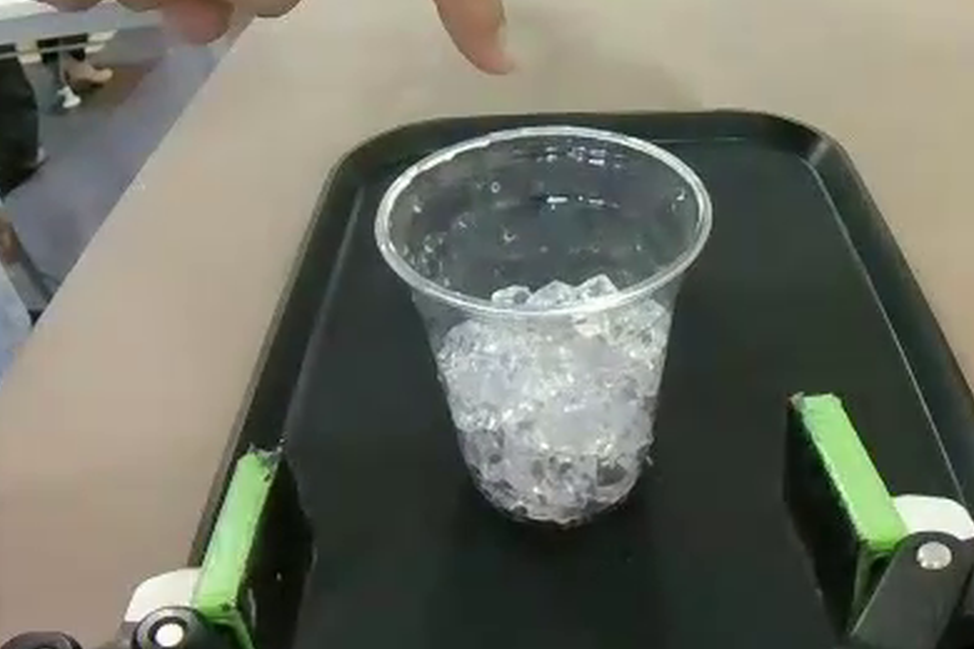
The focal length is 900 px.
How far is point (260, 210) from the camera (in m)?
0.453
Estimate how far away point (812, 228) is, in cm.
41.6
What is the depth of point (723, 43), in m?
0.601
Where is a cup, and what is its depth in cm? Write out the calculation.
Location: (543, 245)
Edges: (474, 480), (569, 128)
Size in pixels = √((569 - 474)² + (480 - 128)²) = 365 px
True size ≈ 11.8 cm
Distance = focal length × true size / size in pixels = 900 × 11.8 / 365 = 29.1 cm
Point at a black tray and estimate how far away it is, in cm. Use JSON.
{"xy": [453, 625], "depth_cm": 25.6}
